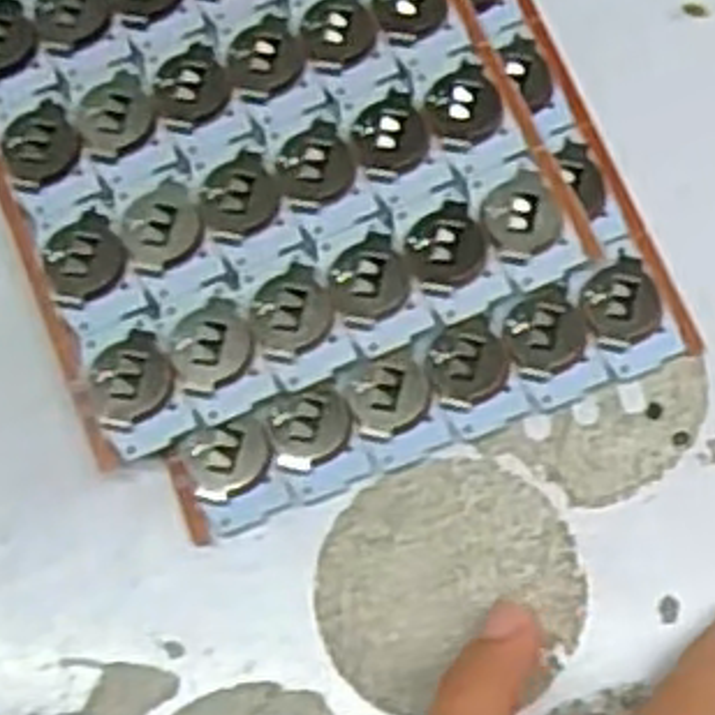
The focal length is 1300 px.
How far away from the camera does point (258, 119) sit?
30.0cm

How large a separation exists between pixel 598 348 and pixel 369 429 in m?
0.05

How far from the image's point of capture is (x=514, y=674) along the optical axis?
244 mm

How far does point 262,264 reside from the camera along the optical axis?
28.8cm

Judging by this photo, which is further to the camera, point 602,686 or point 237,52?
point 237,52

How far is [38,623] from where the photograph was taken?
27.3cm

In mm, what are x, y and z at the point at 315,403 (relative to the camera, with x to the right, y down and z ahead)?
(-9, 10, 279)

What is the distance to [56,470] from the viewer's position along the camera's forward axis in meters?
0.28

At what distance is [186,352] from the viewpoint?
10.95 inches

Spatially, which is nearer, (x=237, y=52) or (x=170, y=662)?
(x=170, y=662)

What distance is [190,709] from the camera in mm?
268

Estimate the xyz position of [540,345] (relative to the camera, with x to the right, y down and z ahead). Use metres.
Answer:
(0.040, -0.003, 0.281)

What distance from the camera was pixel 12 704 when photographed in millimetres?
269

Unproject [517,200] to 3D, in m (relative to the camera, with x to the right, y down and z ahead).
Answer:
(0.035, -0.035, 0.286)

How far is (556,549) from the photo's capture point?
272mm

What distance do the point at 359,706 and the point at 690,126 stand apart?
0.498ft

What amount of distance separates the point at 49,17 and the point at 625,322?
0.499 feet

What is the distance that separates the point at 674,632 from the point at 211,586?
0.10 m

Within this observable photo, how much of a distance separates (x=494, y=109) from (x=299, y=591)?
116 millimetres

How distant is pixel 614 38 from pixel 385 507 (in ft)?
0.41
